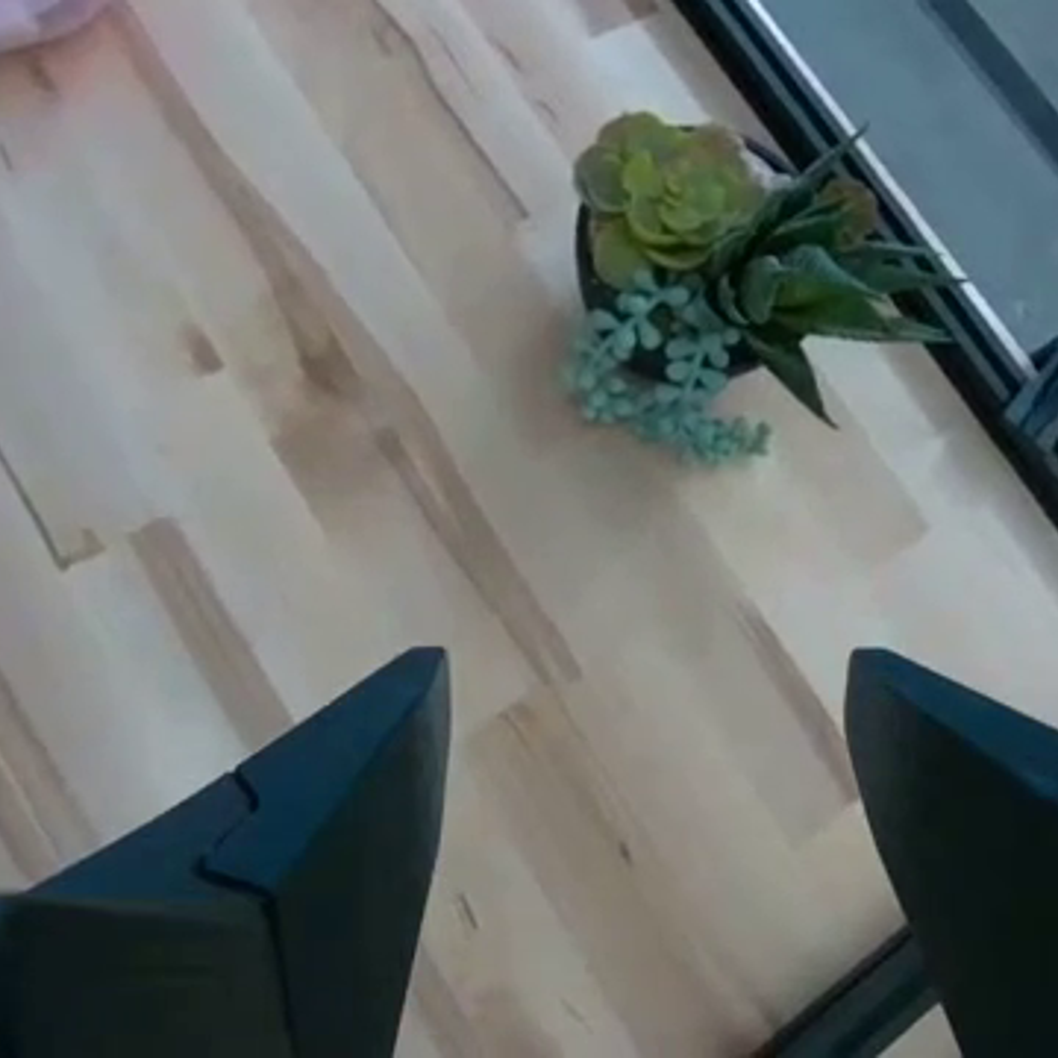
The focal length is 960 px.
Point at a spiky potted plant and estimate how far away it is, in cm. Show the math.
Position in the image: (736, 263)
Edge pixels: (579, 274), (916, 321)
Apparent span = sqrt((916 - 579)**2 + (321 - 274)**2) = 340 px
Real span ~ 12.2 cm
Distance from the camera = focal length * real span / apparent span = 960 * 12.2 / 340 = 34.4 cm
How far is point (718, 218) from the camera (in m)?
0.343
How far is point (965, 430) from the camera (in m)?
0.429
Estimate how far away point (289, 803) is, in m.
0.069
